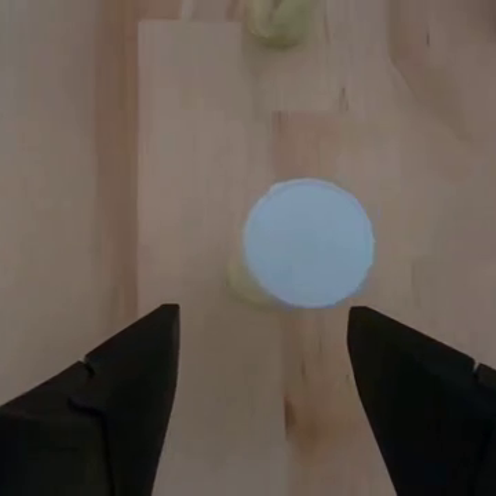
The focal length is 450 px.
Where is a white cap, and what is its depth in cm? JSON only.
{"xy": [310, 243], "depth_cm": 8.6}
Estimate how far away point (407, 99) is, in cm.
16.1
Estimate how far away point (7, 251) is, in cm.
13.8
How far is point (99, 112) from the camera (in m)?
0.15
